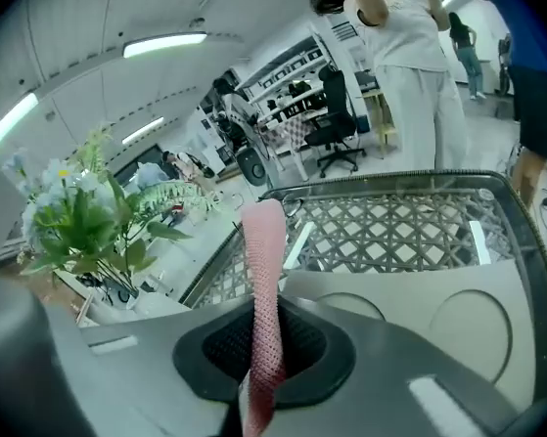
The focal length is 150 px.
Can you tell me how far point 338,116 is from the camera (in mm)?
1236

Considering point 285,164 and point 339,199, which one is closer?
point 339,199

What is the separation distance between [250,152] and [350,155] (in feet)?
4.340

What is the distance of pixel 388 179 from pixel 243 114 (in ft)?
5.081

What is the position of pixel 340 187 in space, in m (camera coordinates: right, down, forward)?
(0.161, -0.076, 0.336)

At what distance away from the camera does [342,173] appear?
156.6 cm

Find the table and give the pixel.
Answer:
[397, 227]

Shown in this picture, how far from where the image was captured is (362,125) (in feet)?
7.018

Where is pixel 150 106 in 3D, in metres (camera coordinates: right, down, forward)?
(-2.780, -2.591, 2.254)

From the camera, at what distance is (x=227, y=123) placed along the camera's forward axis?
1344 mm

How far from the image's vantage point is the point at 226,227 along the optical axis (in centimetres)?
209.4

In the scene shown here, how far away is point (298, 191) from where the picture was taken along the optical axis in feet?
1.343

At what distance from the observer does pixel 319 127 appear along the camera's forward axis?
173.4cm

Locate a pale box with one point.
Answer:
[427,304]

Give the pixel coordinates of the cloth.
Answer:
(265, 289)

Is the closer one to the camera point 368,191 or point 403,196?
point 403,196

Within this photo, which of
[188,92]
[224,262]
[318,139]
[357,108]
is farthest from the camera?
[188,92]

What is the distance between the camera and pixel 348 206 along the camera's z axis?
11.48 inches

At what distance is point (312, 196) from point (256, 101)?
10.934ft

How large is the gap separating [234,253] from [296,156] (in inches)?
62.99
